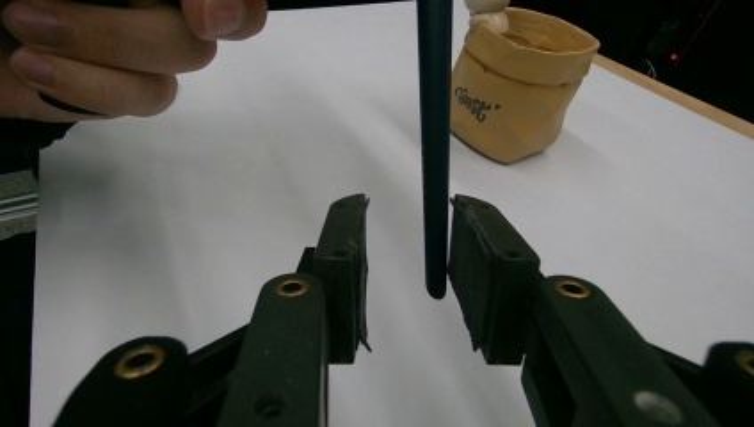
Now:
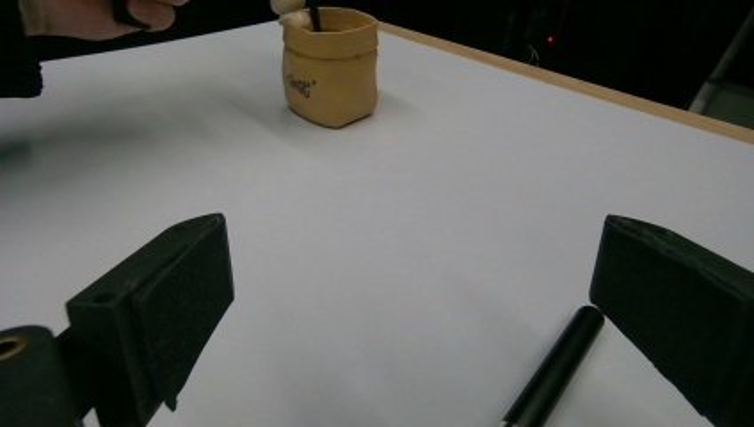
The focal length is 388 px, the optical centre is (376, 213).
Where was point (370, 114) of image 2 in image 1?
[542, 152]
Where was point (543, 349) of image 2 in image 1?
out of view
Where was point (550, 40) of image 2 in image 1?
[673, 57]
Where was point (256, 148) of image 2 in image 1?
[411, 174]
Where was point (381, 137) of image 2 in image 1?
[560, 188]
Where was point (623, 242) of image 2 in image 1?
on the gripper
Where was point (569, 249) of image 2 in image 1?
out of view
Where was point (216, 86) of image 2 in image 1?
[354, 76]
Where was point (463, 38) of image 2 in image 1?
hidden
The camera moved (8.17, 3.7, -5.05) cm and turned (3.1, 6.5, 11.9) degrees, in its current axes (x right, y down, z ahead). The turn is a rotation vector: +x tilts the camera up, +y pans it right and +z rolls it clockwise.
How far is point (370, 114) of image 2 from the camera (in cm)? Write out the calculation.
Same point in image 1: (542, 152)
Lens distortion: small
Without the rotation = (542, 152) rotated by (-3.1, -6.5, -11.9) degrees = (478, 148)
Shift in x = 478 − 370 = 108 px
Pixels from centre = 478 − 376 = 102 px
Depth = (focal length × move right − pixels from centre × move ahead) / shift = (388 × 8.17 − 102 × (-5.05)) / 108 = (3169.96 − (-515.1)) / 108 = 3685.06 / 108 = 34.1 cm
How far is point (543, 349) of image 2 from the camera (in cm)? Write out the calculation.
Same point in image 1: out of view, so can't triangulate
Estimated depth ≈ 16.9 cm
